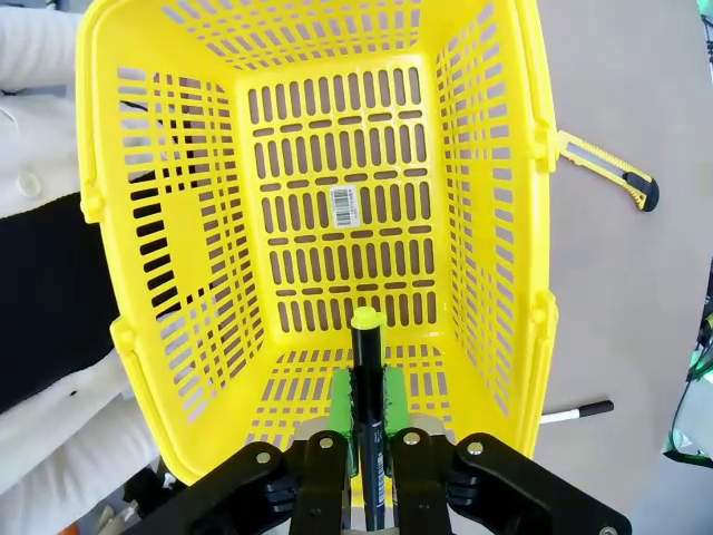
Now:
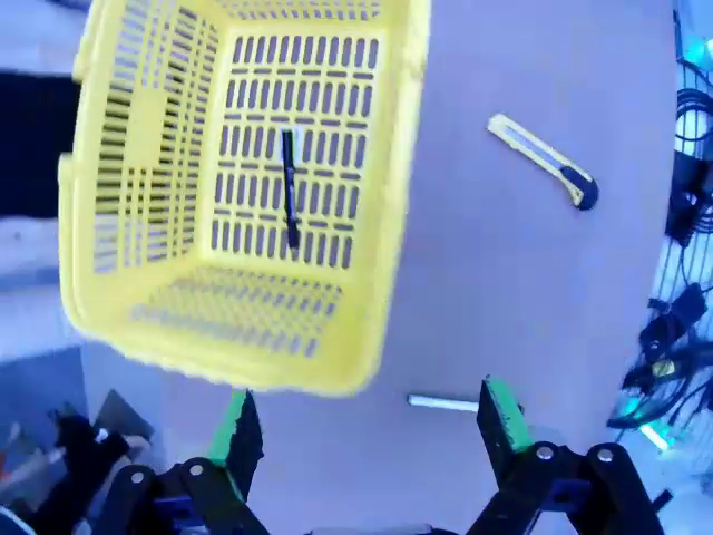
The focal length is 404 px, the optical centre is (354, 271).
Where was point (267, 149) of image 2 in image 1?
[321, 217]
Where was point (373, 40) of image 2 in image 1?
[411, 69]
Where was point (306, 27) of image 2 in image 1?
[331, 66]
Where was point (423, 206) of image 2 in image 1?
hidden
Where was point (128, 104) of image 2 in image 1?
[161, 226]
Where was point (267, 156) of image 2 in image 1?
[323, 224]
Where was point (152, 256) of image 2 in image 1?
[233, 371]
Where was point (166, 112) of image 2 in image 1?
[202, 212]
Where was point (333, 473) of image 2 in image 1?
hidden
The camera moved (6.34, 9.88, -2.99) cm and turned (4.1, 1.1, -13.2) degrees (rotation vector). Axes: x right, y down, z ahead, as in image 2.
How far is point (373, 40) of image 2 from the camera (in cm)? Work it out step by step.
In image 1: (411, 69)
Lens distortion: too large to triangulate
Depth by eye: about 37.7 cm
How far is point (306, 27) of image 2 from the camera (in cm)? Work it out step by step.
In image 1: (331, 66)
Lens distortion: too large to triangulate
Depth by eye: about 37.7 cm
